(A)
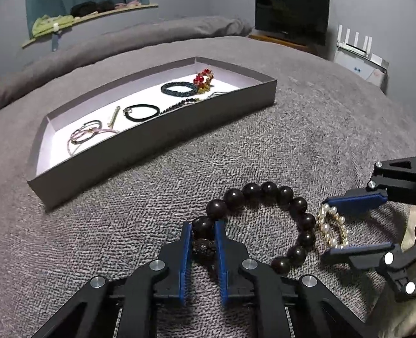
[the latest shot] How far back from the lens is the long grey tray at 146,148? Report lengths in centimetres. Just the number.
16.5
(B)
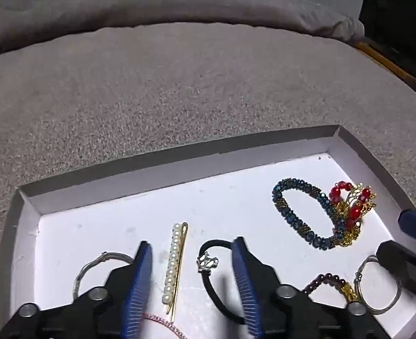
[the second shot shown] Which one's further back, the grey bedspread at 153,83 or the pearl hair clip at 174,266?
grey bedspread
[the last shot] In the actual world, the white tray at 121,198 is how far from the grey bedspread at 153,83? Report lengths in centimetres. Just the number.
20.0
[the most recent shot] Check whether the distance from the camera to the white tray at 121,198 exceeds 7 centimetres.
yes
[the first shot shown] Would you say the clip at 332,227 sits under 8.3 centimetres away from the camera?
no
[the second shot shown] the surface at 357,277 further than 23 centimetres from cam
no
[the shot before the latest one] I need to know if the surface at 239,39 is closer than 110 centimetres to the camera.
yes
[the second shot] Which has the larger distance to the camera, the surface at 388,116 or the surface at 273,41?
surface at 273,41
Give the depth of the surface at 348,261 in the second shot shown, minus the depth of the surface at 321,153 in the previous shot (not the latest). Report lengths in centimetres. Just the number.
-3.7
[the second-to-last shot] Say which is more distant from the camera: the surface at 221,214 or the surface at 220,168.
surface at 220,168
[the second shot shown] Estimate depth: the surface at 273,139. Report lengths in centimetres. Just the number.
20.2
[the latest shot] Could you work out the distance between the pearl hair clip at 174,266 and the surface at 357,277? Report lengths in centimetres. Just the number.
13.3
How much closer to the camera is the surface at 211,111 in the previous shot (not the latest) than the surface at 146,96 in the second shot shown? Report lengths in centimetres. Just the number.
10.7
